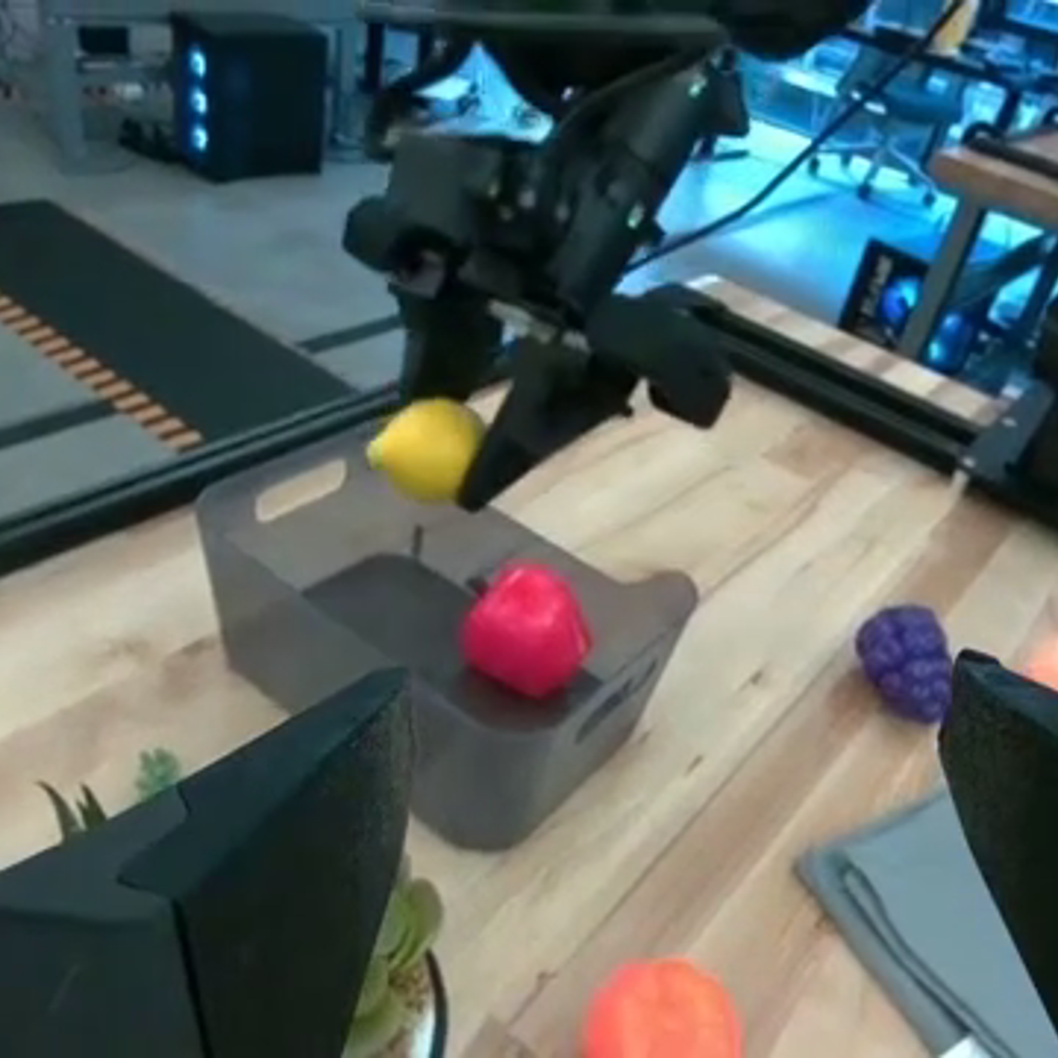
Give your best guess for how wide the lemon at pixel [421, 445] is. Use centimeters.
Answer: 3.8 centimeters
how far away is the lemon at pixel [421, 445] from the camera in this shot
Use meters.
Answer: 0.383 meters
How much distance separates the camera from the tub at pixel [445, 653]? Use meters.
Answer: 0.478 meters
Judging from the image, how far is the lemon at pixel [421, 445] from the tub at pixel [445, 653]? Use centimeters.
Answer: 13.5 centimeters
